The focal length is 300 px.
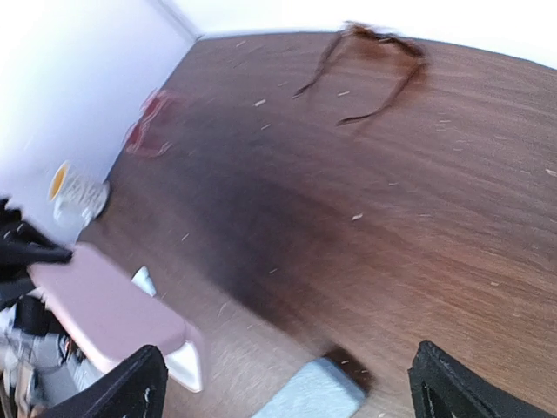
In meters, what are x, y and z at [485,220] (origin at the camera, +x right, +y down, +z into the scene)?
(0.198, 0.014, 0.243)

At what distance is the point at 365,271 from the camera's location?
284 mm

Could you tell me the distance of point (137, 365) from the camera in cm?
7.8

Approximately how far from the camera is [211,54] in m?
0.60

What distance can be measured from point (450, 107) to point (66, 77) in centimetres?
75.5

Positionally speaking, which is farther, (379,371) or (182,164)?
(182,164)

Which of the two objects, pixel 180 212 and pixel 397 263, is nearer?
pixel 397 263

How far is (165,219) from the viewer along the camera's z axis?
45.5 centimetres

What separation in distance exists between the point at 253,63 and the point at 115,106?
394 millimetres

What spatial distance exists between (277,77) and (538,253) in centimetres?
43.9

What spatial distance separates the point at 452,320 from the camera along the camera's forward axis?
0.744 ft

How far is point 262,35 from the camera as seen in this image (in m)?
0.53

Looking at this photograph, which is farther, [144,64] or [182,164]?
[144,64]

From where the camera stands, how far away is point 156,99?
0.63 m

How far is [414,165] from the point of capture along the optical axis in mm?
298

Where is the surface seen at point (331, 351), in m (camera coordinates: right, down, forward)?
(0.048, 0.144, 0.269)

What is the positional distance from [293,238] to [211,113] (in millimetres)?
298

